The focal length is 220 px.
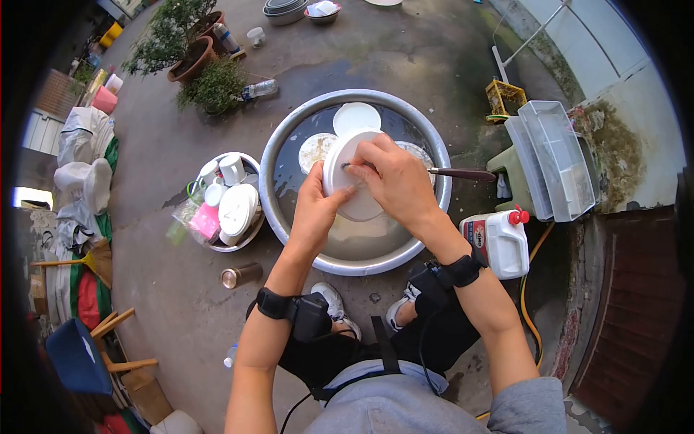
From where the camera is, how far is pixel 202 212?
613 millimetres

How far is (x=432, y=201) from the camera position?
25.2 cm

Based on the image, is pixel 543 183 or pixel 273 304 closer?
pixel 273 304

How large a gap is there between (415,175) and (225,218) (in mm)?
567

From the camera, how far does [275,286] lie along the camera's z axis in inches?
10.35

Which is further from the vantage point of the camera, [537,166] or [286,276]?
[537,166]

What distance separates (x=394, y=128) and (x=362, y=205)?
1.325ft

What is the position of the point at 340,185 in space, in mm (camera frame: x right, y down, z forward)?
(-18, -53, 306)

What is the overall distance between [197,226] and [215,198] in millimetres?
112

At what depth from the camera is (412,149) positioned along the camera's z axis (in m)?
0.619

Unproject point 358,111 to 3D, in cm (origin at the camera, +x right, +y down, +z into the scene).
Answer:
(1.6, -34.9, 62.6)

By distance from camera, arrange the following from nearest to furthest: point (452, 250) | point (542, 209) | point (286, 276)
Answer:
point (452, 250) → point (286, 276) → point (542, 209)

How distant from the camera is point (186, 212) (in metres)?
0.570

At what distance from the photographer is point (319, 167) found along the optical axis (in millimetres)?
296

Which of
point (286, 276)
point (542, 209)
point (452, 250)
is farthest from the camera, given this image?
point (542, 209)

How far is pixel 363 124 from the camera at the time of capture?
629 mm

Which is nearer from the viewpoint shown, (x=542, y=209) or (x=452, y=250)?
(x=452, y=250)

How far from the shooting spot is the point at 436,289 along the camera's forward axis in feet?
0.898

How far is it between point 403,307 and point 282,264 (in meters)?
0.464

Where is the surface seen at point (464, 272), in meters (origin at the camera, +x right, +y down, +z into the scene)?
(0.133, 0.058, 0.237)

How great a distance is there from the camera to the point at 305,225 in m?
0.262

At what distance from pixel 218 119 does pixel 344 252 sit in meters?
0.790

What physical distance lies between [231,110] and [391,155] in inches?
34.64
